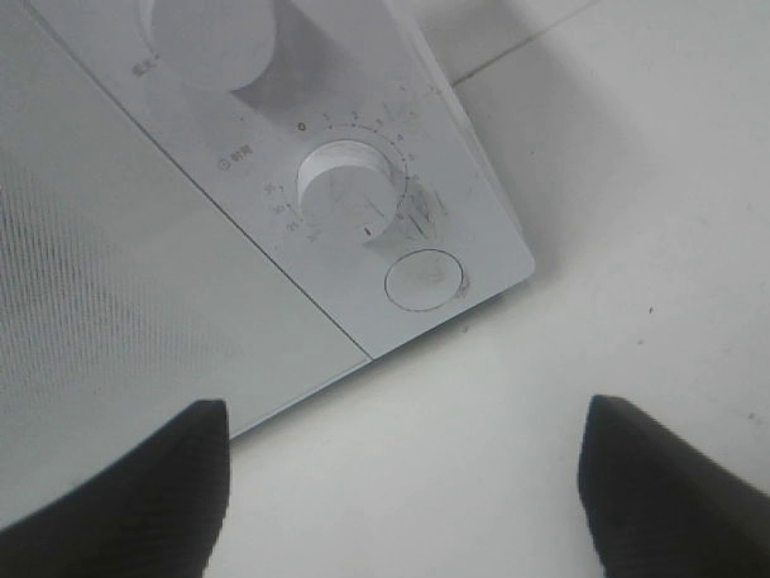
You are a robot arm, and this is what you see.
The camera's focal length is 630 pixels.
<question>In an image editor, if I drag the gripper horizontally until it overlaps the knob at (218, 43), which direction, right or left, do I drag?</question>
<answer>Left</answer>
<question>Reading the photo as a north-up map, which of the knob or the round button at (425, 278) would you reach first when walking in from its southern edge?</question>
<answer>The round button</answer>
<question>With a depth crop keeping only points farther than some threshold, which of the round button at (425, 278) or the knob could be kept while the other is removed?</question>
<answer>The round button</answer>
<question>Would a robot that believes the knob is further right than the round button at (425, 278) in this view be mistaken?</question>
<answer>Yes</answer>
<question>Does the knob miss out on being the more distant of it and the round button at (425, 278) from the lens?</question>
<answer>Yes</answer>
